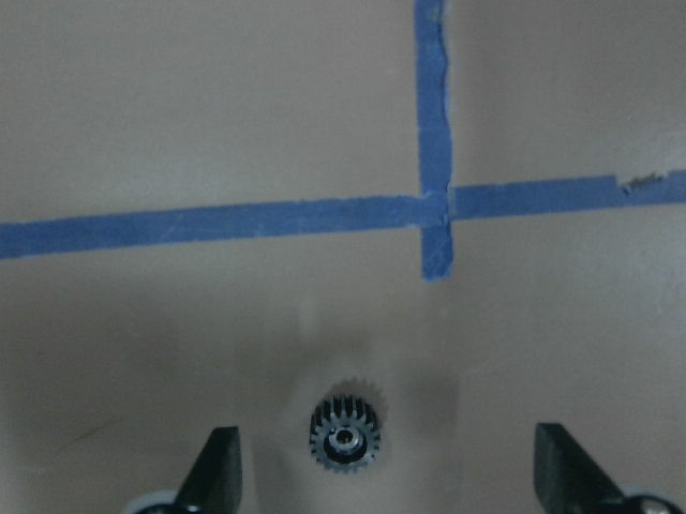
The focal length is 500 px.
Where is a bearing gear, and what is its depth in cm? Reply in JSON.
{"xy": [344, 425], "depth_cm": 15.5}
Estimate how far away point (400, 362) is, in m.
0.16
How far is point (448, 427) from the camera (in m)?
0.17
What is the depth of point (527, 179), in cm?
14.9
